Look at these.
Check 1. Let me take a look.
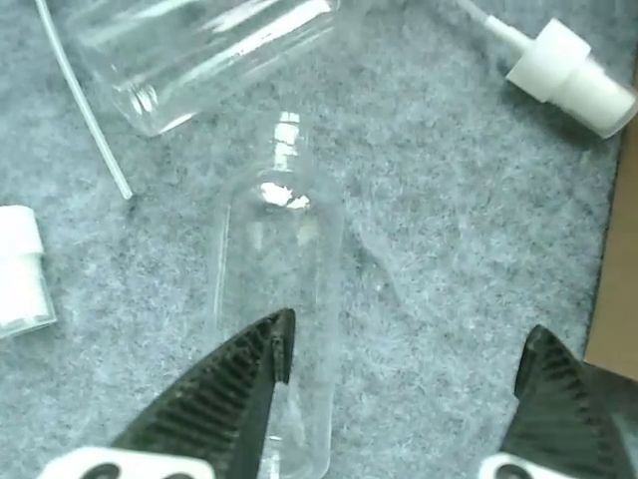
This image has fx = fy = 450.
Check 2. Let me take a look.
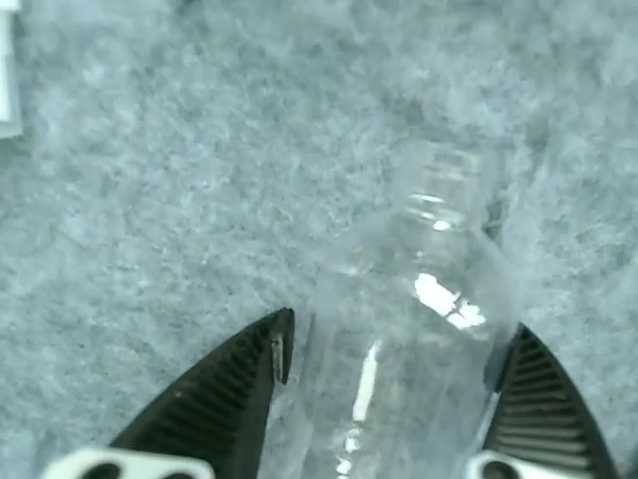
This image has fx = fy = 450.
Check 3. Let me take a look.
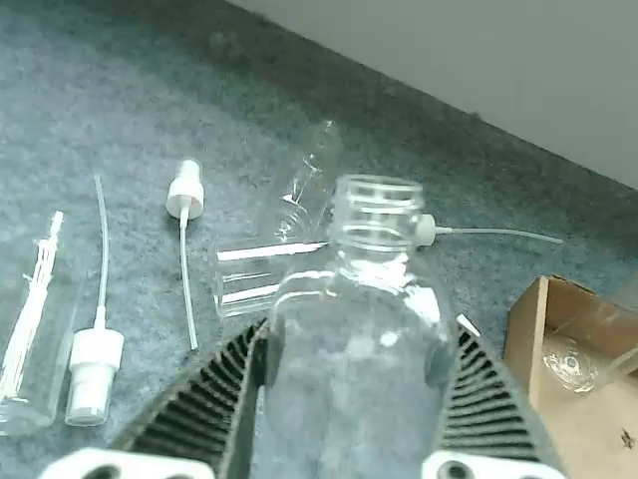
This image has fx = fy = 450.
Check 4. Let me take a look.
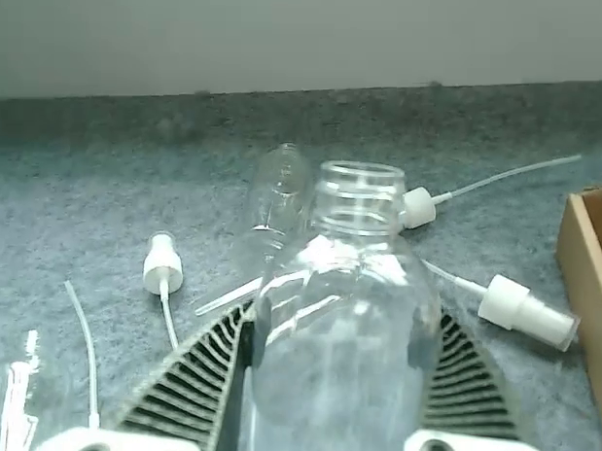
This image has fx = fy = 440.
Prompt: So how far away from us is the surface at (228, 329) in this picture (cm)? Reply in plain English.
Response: I'd estimate 11 cm.

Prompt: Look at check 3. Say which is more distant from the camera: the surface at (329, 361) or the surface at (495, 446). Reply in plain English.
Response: It would be the surface at (329, 361).

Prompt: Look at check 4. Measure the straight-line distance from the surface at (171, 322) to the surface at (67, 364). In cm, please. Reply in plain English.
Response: It's about 6 cm.

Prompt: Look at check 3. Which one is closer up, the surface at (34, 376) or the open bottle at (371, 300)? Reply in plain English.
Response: The open bottle at (371, 300) is in front.

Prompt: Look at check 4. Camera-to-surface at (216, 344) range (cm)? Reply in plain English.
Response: Around 10 cm.

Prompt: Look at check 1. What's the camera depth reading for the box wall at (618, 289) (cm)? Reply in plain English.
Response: It's 15 cm away.

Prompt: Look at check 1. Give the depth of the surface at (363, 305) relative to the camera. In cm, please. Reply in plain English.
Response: Maybe 16 cm.

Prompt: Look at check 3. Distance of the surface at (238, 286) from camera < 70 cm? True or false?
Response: True

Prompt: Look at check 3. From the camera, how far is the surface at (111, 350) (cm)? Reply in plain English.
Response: Roughly 22 cm.

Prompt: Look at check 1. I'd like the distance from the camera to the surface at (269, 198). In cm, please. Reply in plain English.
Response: That's 17 cm.

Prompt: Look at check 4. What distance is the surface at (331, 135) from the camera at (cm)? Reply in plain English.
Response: Somewhere near 39 cm.

